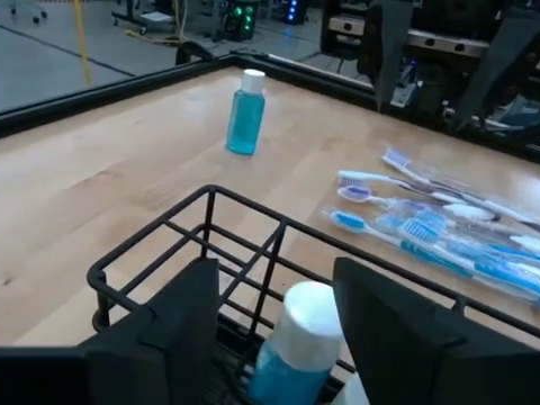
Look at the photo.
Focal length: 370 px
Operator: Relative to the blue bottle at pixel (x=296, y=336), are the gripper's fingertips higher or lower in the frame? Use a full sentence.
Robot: The gripper's fingertips are higher in the frame.
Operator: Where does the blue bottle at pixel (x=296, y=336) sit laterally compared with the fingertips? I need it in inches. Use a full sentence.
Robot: Centering the tool tip on the blue bottle at pixel (x=296, y=336) calls for a sideways translation of 0.4 inches right.
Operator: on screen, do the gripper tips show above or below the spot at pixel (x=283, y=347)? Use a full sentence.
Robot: In the photo, the gripper tips are above the spot at pixel (x=283, y=347).
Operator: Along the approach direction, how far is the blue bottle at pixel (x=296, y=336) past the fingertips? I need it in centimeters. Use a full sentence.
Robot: The fingertips would come level with the blue bottle at pixel (x=296, y=336) after a forward move of 1.2 centimeters.
